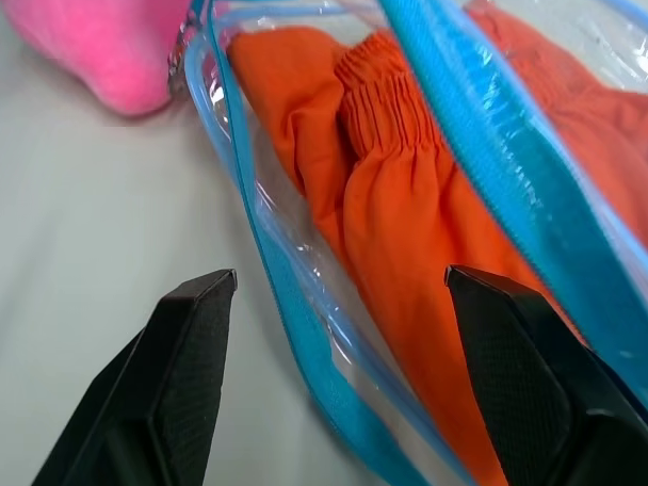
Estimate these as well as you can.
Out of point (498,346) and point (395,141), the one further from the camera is point (395,141).
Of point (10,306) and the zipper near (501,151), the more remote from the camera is point (10,306).
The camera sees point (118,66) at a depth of 16.6 cm.
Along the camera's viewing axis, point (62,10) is 15.8 cm out.
